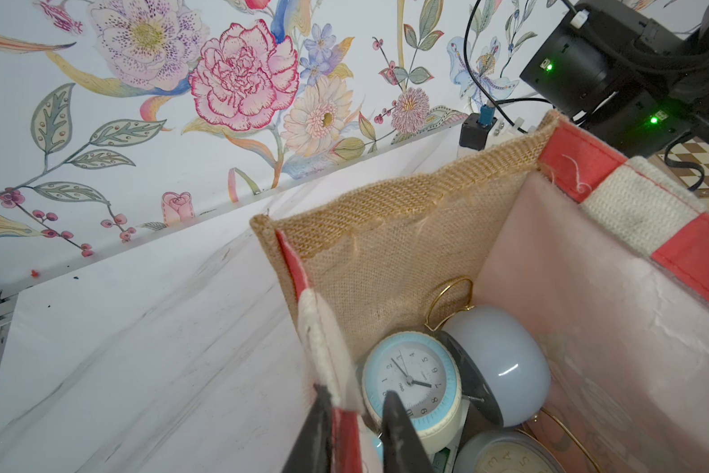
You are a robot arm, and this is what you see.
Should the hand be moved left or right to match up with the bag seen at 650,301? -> right
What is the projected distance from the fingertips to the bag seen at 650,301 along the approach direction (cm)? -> 5.9 centimeters
